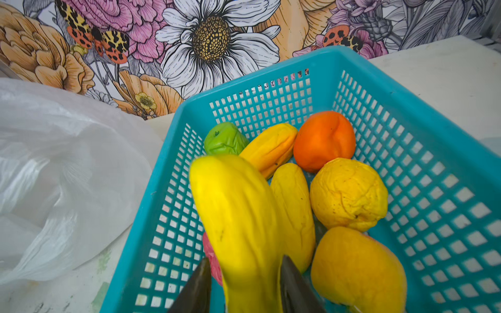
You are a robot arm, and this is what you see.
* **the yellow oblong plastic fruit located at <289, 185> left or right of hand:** Right
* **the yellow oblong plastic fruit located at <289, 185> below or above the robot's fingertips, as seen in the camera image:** Above
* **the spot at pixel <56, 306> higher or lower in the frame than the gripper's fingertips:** Lower
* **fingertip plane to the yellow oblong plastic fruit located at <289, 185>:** 0.107 meters
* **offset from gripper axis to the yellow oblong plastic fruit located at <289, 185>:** Right by 0.052 meters and down by 0.021 meters
